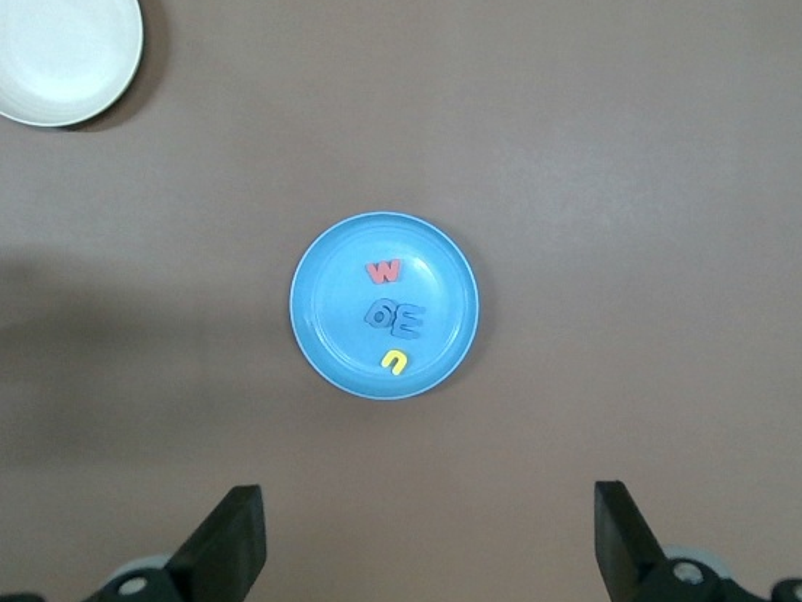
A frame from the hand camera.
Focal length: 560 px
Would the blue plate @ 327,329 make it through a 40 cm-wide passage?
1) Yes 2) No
1

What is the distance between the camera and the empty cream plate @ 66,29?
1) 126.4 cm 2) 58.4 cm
2

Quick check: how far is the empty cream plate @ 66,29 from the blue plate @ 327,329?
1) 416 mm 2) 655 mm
1

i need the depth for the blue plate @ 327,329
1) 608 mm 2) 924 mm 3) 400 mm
1

